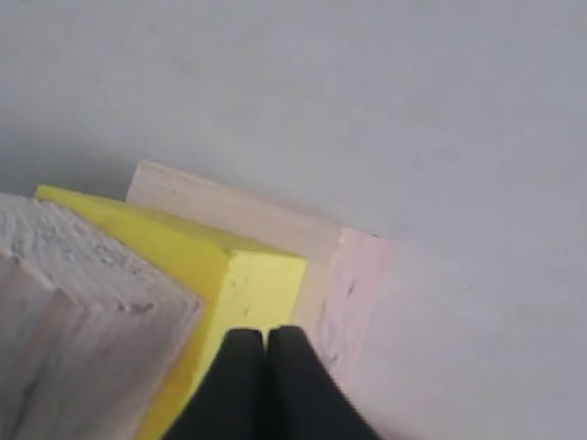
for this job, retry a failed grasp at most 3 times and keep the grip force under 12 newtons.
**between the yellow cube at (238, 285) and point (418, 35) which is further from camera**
point (418, 35)

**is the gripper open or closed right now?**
it looks closed

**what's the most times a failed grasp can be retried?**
a failed grasp can be retried at most 3 times.

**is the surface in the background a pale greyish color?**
yes, it's pale grey

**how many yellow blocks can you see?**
there's one yellow block.

